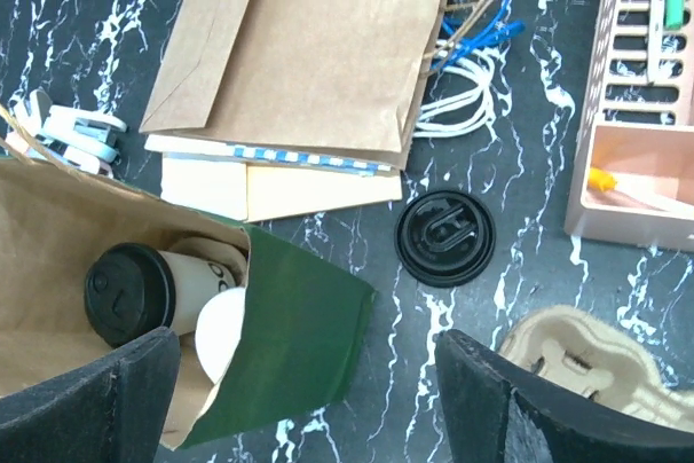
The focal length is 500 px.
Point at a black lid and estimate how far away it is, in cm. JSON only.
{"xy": [444, 226], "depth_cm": 44.0}
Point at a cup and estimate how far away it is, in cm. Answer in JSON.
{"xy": [151, 287], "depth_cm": 38.1}
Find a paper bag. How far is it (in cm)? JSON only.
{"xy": [293, 75], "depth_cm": 49.2}
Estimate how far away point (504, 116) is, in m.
0.46
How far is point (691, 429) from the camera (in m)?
0.35
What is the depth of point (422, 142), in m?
0.48
